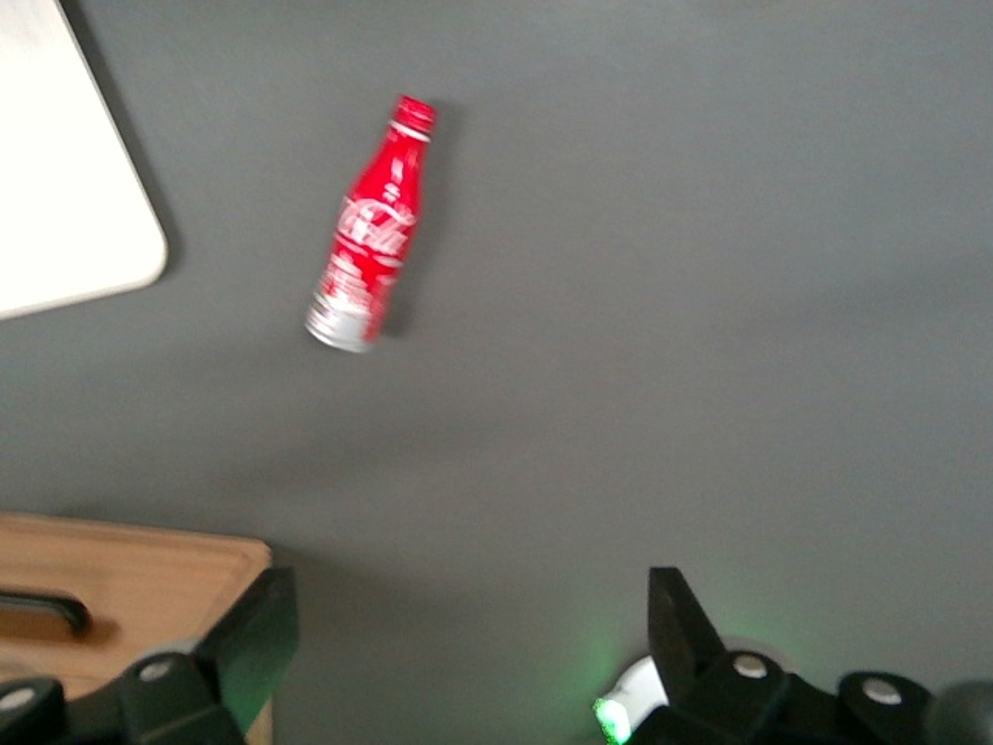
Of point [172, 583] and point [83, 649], point [83, 649] is higher.
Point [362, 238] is 5.0 cm above the table.
